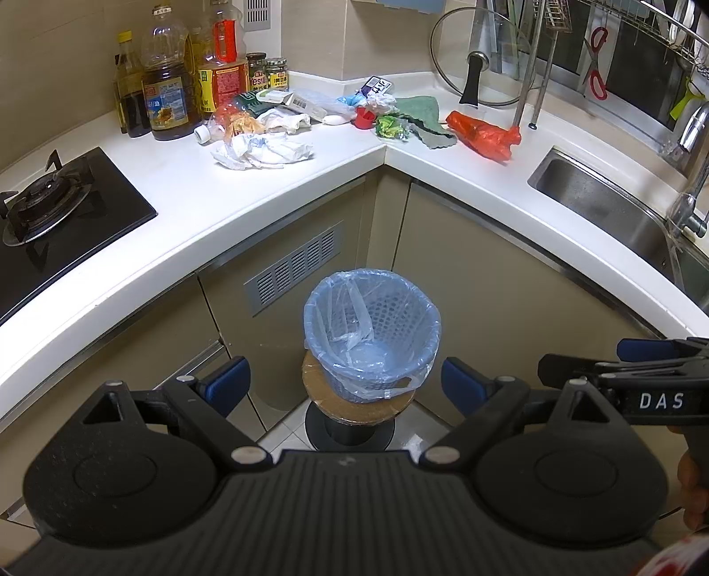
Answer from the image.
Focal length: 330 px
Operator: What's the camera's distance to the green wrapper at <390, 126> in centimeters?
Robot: 55.7 centimeters
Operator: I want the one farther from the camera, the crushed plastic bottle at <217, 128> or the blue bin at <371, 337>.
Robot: the blue bin
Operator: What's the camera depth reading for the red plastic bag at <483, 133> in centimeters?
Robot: 54.6 centimeters
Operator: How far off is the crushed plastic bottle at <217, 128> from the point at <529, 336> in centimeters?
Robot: 72.2 centimeters
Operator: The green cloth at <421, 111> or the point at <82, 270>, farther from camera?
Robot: the green cloth at <421, 111>
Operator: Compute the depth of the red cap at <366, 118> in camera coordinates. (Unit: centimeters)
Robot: 59.5 centimeters
